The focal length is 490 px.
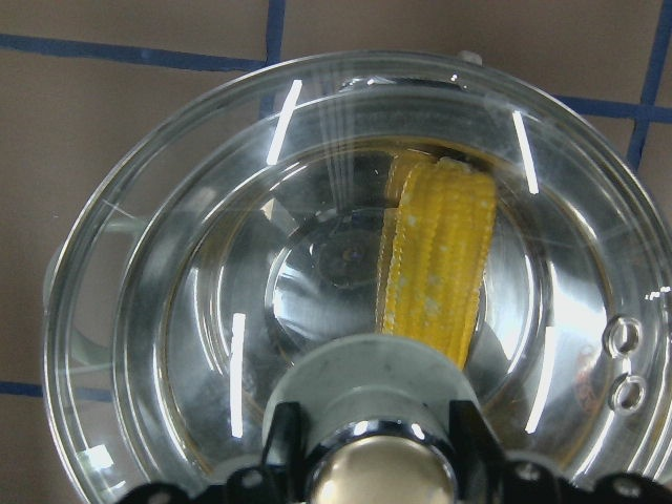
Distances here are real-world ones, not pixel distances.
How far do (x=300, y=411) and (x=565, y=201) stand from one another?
0.134 metres

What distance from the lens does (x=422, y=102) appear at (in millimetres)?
188

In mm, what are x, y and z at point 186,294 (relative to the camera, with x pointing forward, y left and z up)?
(220, 68, -19)

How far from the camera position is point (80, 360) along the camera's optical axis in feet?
0.620

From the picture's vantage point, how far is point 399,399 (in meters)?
0.134

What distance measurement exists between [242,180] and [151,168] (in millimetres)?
38

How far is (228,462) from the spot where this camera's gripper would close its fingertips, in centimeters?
10.3

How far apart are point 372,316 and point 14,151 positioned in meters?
0.255

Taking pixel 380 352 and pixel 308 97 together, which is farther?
pixel 308 97

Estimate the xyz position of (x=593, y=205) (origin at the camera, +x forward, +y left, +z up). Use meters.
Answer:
(0.194, -0.102, 0.019)

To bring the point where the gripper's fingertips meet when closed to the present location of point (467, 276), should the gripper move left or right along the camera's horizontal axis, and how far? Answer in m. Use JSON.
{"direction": "right", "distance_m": 0.050}

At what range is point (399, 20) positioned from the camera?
300 millimetres

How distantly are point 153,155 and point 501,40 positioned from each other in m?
0.230

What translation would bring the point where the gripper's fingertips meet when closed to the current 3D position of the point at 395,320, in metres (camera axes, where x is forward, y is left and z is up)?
(0.088, -0.017, 0.023)

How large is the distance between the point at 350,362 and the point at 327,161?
0.108 m

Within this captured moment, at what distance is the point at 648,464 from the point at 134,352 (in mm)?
220

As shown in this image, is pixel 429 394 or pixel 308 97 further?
pixel 308 97

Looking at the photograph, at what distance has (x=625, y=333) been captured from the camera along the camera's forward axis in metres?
0.207

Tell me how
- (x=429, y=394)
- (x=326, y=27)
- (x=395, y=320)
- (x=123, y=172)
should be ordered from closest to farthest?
1. (x=429, y=394)
2. (x=123, y=172)
3. (x=395, y=320)
4. (x=326, y=27)

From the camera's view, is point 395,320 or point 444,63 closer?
point 444,63

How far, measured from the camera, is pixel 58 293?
180mm

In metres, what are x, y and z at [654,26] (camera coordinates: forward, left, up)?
(0.302, -0.197, 0.141)

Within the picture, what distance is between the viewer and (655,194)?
1.071ft

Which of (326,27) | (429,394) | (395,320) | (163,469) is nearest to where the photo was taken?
(429,394)

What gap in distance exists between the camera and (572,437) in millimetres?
222

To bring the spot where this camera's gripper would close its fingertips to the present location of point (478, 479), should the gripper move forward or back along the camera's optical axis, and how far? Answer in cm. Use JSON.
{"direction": "back", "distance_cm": 3.7}

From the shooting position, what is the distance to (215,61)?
303 millimetres
